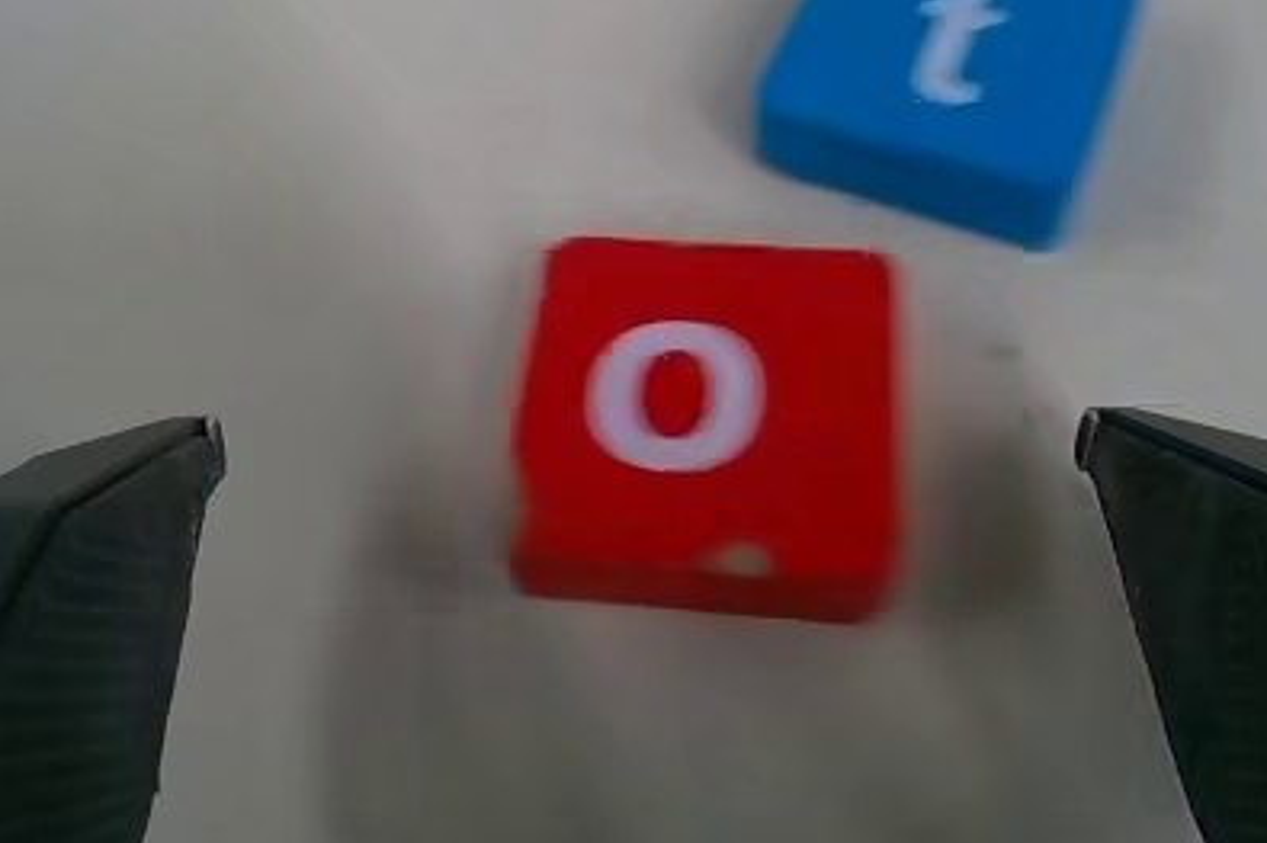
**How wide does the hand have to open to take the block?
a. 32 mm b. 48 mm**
a

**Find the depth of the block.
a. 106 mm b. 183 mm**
a

